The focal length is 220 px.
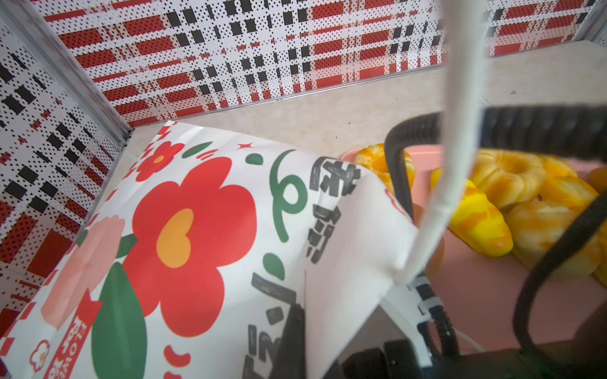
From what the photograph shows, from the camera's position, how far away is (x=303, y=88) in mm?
589

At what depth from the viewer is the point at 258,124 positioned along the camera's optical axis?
0.480m

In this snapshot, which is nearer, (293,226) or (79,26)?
(293,226)

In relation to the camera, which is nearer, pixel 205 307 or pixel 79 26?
pixel 205 307

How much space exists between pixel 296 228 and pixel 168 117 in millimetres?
594

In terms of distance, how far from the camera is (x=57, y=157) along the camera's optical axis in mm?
406

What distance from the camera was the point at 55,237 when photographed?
0.378 m

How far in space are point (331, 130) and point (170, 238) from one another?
0.364 meters

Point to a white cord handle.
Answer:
[461, 95]

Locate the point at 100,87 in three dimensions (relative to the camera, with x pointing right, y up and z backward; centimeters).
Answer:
(-43.8, 20.5, -48.4)

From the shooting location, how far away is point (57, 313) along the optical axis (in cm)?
13.7

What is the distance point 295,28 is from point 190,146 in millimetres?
427

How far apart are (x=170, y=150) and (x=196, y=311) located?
13.2 cm

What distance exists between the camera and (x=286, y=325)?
3.17 inches

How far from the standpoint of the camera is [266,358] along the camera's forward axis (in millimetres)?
95

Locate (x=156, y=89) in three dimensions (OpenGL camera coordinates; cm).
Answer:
(-33.5, 21.4, -51.3)

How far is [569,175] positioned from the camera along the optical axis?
289mm

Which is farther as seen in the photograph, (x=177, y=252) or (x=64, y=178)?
(x=64, y=178)
